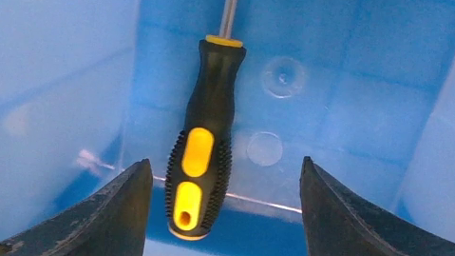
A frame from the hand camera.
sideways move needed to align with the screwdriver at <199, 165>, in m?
left: 0.010m

